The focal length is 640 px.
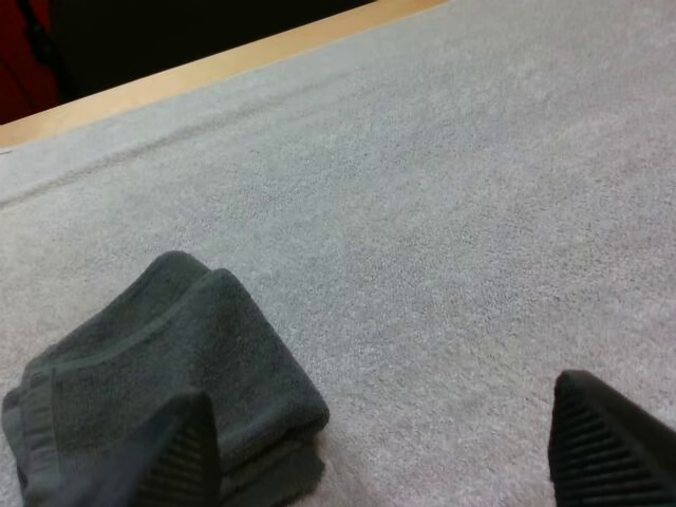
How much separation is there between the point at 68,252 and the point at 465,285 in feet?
0.893

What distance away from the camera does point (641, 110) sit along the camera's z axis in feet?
1.463

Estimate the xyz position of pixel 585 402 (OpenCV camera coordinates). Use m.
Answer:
(0.033, 0.020, 0.092)

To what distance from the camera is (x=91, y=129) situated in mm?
559

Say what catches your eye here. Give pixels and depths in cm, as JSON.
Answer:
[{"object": "folded towel", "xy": [174, 370], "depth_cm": 32.6}]

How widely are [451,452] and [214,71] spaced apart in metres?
0.469

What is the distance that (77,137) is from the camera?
0.553 metres

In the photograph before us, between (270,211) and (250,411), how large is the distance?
0.554ft

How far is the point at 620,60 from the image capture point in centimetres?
49.2

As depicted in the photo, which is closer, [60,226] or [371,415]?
[371,415]

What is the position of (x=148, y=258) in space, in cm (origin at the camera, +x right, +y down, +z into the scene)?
(-13.4, -0.4, 42.6)

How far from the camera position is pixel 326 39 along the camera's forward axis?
2.059 feet

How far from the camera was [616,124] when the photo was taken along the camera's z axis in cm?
44.2

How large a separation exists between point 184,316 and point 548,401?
0.191 m

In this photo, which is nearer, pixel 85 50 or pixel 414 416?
pixel 414 416

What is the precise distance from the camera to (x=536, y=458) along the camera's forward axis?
0.287m

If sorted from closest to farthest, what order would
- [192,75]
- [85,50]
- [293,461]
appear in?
[293,461]
[192,75]
[85,50]

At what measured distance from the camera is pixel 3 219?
1.610 ft
